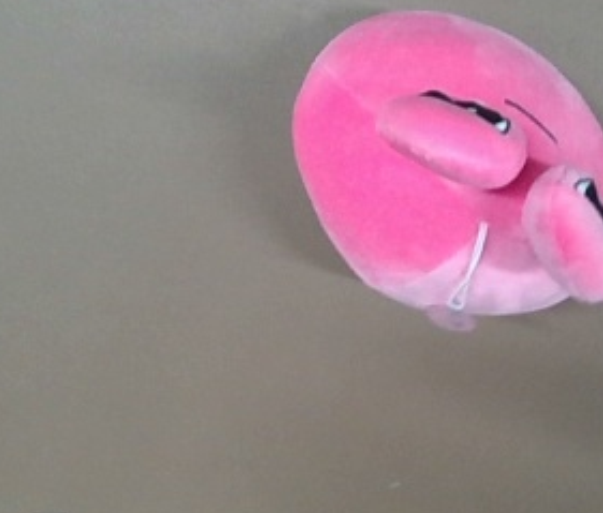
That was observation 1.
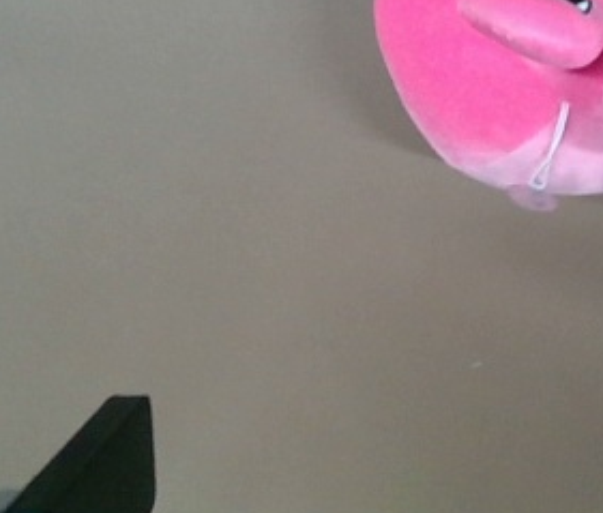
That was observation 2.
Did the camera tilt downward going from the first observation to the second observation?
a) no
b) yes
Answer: b)
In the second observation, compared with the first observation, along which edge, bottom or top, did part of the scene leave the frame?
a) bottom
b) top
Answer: b)
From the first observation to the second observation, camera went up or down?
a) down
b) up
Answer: a)
